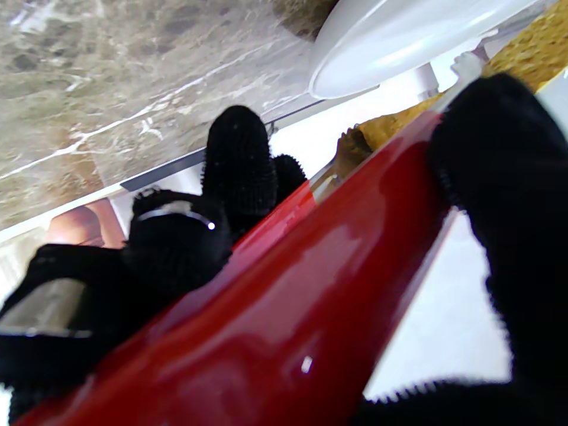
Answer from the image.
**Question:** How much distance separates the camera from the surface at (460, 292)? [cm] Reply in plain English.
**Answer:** It's 63.2 cm away.

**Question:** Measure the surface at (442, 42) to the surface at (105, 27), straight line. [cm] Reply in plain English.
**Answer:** I get 34.6 cm.

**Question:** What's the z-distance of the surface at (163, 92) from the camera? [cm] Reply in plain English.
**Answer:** The surface at (163, 92) sits about 23.8 cm away.

